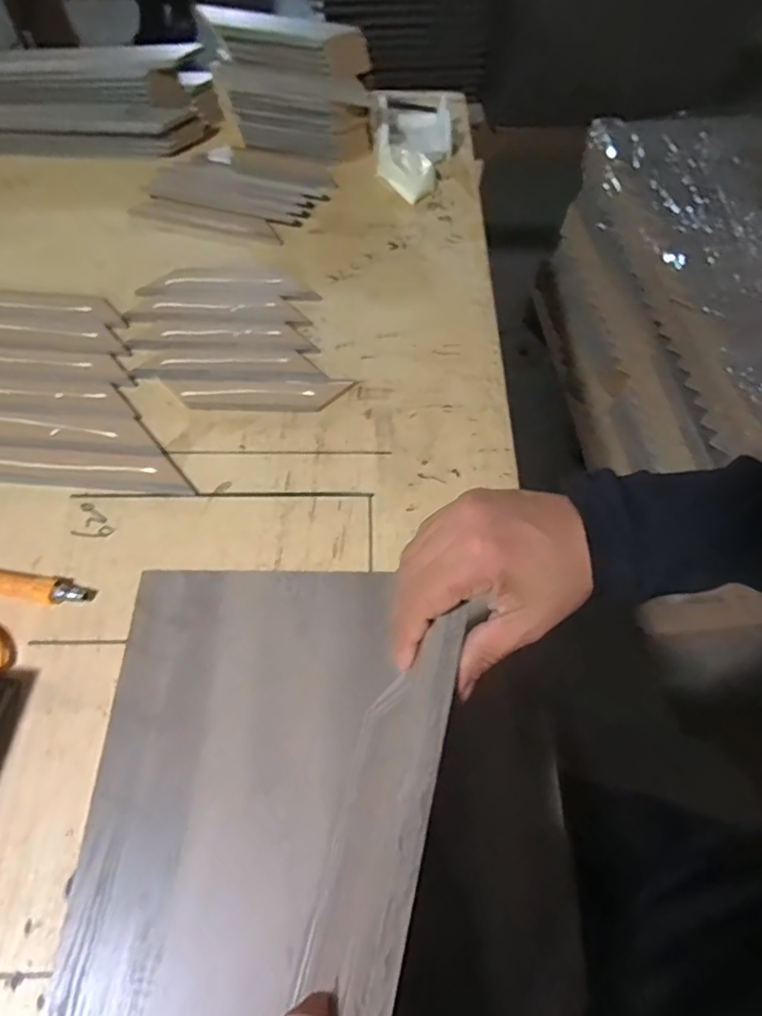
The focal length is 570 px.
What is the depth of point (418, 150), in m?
0.835
